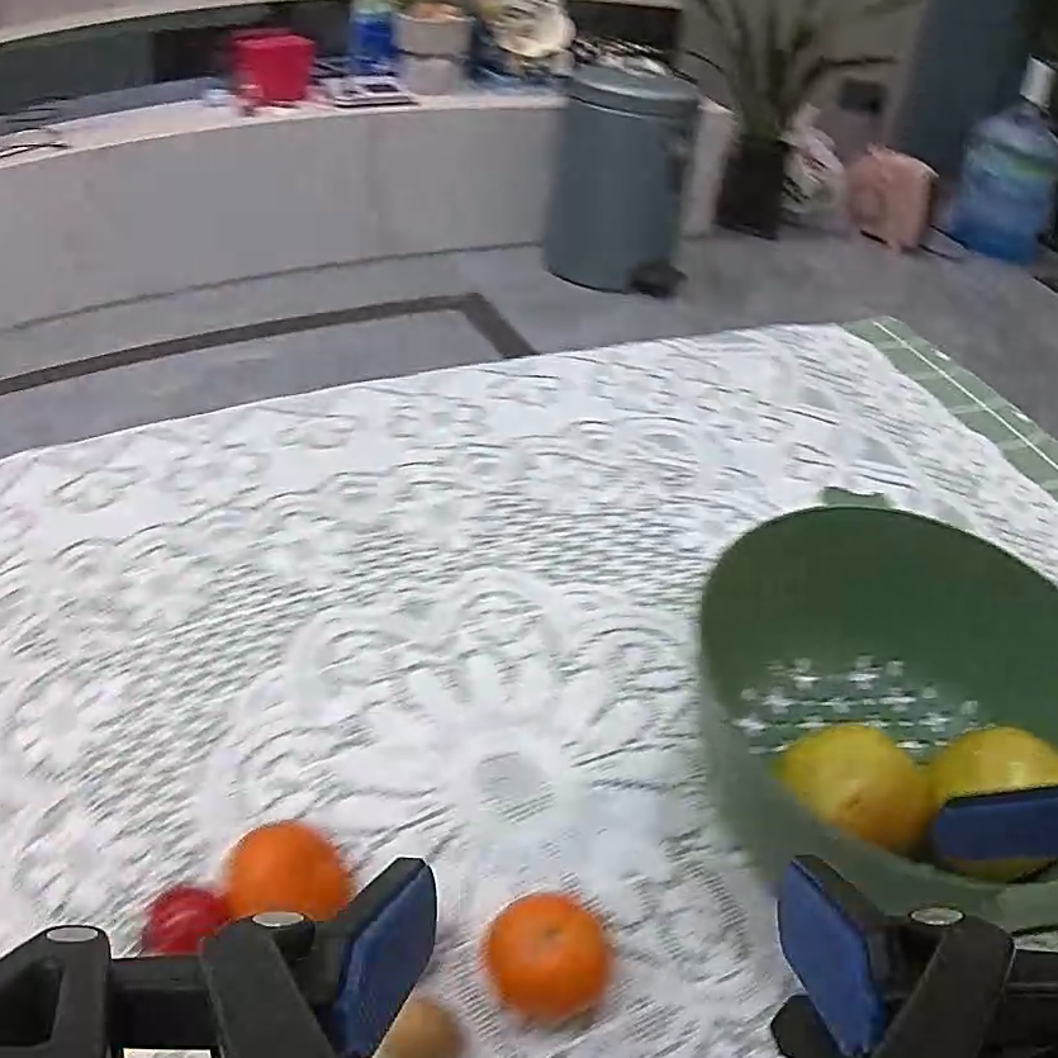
Input: Which one would leave more free room on a small plate if set down on it, the orange at pixel (548, 958) or the grey bin at pixel (625, 129)?
Output: the orange
Input: If you need the longer item, which of the orange at pixel (548, 958) or the grey bin at pixel (625, 129) should you not choose?
Output: the orange
Input: If you stood beside the camera facing the same way as the lens, which side is the green bowl at pixel (878, 615) on, right or left?
Output: right
